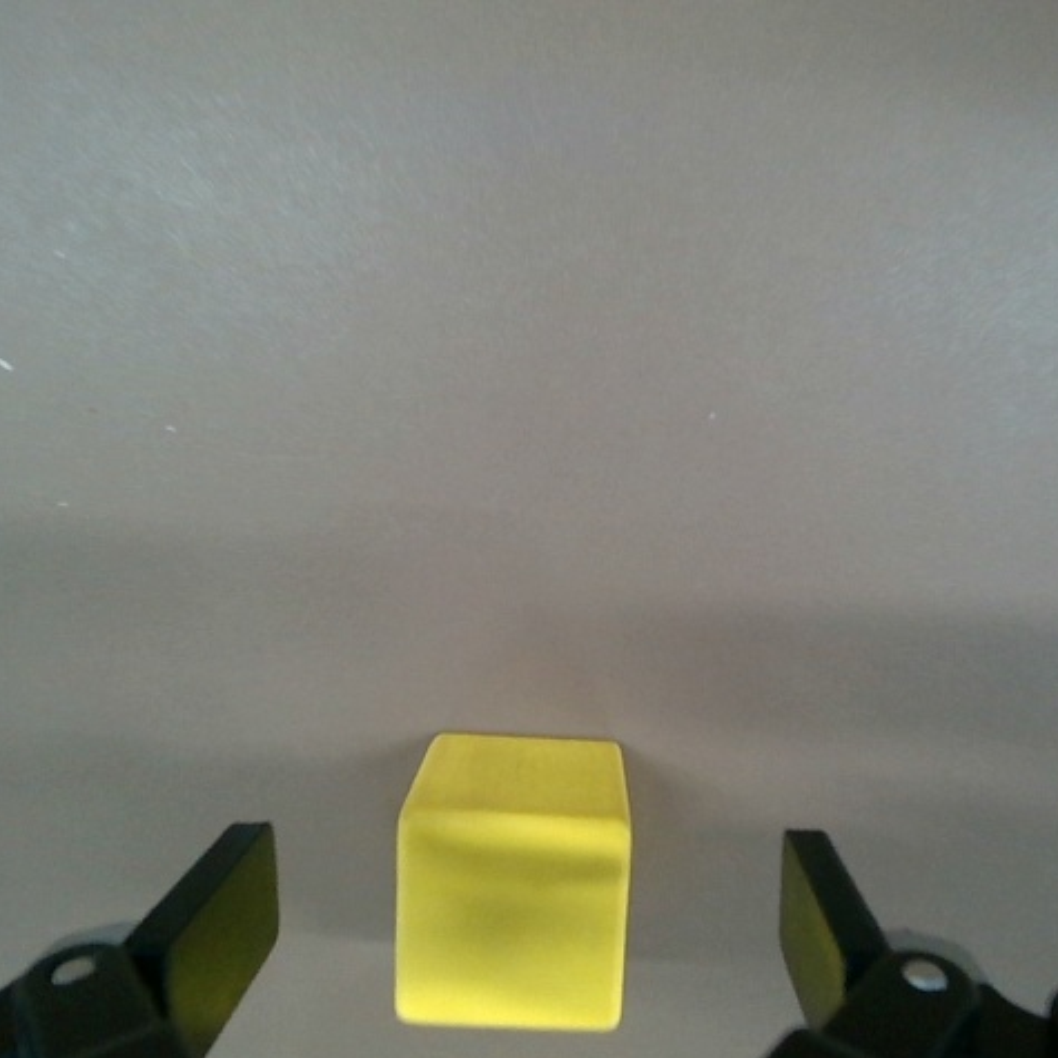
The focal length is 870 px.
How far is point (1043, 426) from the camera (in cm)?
21.9
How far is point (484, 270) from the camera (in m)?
0.212
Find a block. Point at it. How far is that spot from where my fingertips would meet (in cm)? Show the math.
Where the fingertips would meet: at (536, 851), depth ≈ 16.4 cm
Block: at (515, 829), depth ≈ 18.0 cm
Forward = object depth - fingertip depth = 18.0 - 16.4 = 1.6 cm
Right of the fingertips ≈ -0.5 cm
Down from the fingertips ≈ 0.1 cm
Straight-line distance = sqrt(forward^2 + right^2 + down^2) = sqrt(1.6^2 + (-0.5)^2 + 0.1^2) = 1.7 cm
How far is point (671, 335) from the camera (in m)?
0.214
